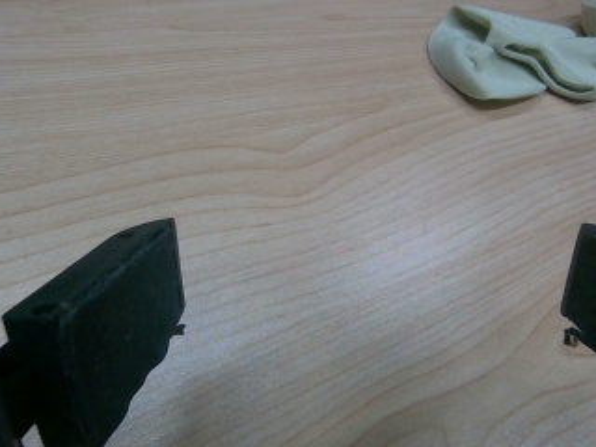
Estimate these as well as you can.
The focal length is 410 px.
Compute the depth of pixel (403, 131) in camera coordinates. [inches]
Around 7.5 inches
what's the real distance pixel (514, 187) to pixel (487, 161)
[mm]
Around 18 millimetres
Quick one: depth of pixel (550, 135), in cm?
Around 20.1 centimetres
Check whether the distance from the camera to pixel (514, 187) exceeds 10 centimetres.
Yes
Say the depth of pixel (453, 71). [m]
Around 0.217 metres
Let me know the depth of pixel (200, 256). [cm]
Around 13.9 centimetres
